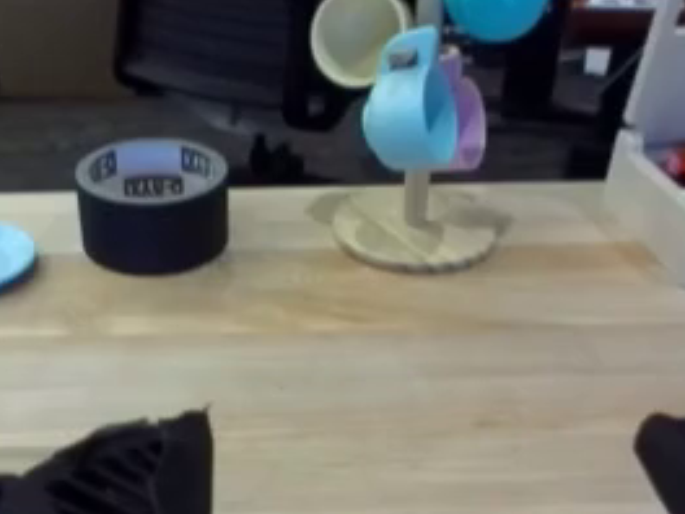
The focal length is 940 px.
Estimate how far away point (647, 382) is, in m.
0.478
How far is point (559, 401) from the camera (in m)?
0.468
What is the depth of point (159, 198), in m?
0.543
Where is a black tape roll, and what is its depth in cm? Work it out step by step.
Location: (154, 177)
Edges: (79, 207), (227, 207)
Span in the image = 227 - 79 = 148 px
Actual span ~ 8.9 cm
Distance = focal length * actual span / span in the image = 940 * 8.9 / 148 = 56.5 cm
